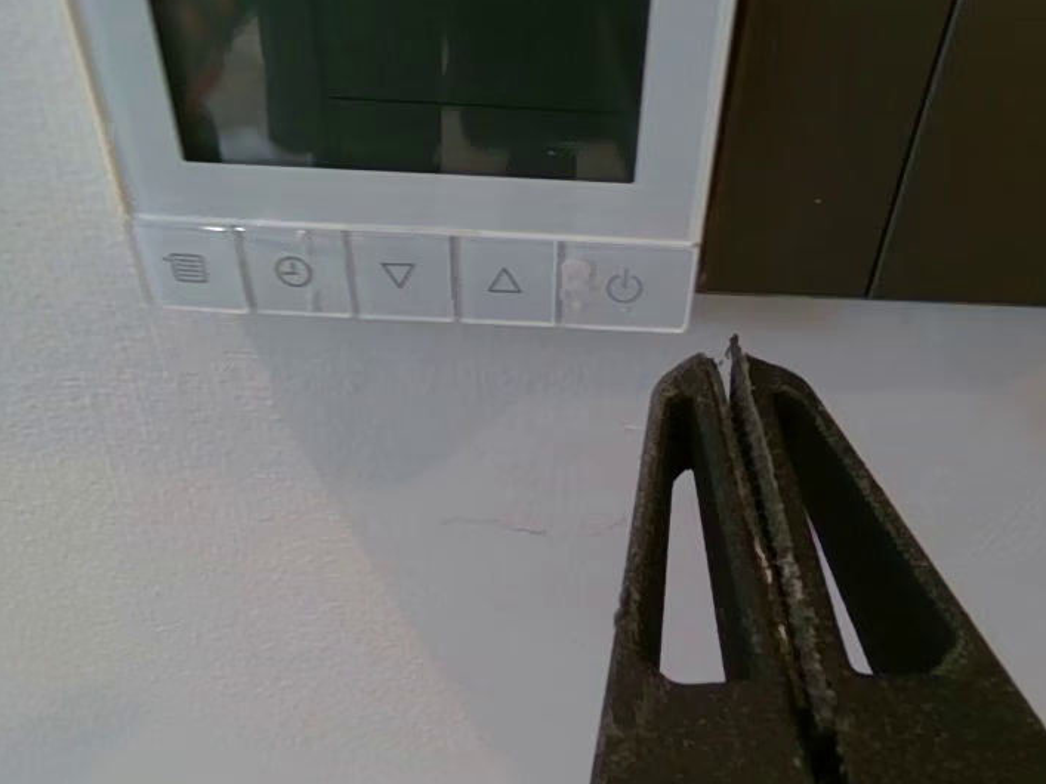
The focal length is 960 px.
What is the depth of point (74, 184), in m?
0.161
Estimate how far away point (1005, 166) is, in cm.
14.4
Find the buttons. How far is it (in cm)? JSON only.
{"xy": [417, 275], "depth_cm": 14.5}
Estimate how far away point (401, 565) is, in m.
0.227
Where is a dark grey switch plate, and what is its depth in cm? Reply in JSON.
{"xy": [972, 105], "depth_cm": 13.8}
